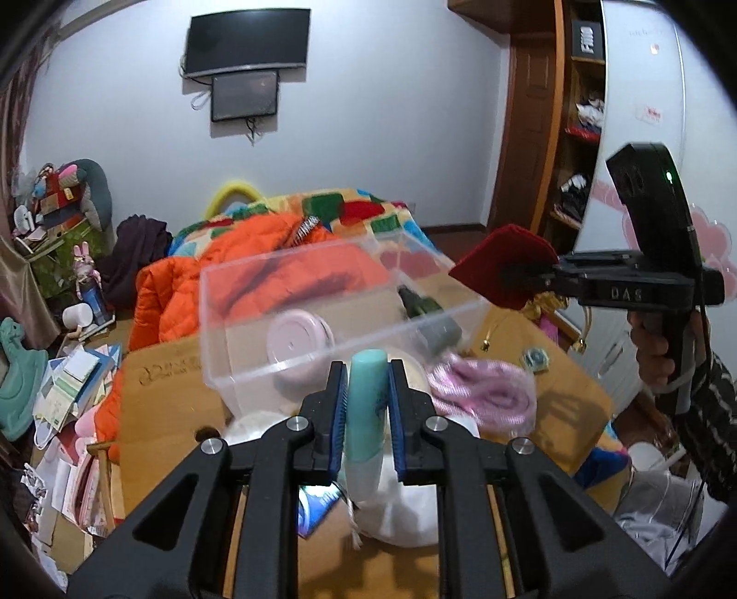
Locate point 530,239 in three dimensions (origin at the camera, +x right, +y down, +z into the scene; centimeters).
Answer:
(10.4, -3.7, 15.8)

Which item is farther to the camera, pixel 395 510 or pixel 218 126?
pixel 218 126

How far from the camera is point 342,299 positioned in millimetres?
359

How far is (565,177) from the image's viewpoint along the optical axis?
1228 mm

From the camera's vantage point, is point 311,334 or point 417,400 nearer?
point 417,400

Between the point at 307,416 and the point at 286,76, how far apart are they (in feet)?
6.109

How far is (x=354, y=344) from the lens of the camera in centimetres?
20.1

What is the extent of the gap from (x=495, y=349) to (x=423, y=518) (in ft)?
0.756

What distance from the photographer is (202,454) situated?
0.189ft

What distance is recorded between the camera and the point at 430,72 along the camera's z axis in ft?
5.098

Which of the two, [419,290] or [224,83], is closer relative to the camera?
[419,290]

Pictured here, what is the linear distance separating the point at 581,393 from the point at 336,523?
29.5cm

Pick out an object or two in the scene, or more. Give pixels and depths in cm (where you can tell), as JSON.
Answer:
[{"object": "pale teal tube", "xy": [366, 415], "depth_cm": 10.1}, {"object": "white cloth", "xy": [406, 516], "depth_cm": 12.7}, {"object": "wooden table", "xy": [157, 415], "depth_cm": 19.6}, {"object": "bagged pink rope", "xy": [484, 392]}, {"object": "clear plastic bin", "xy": [295, 295]}, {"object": "pink round case", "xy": [300, 341], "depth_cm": 22.5}]

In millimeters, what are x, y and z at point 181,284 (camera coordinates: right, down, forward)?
(-310, -22, 394)

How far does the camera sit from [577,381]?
0.266 meters

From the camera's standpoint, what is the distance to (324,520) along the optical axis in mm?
153

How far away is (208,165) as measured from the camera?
1374mm

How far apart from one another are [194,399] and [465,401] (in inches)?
9.88
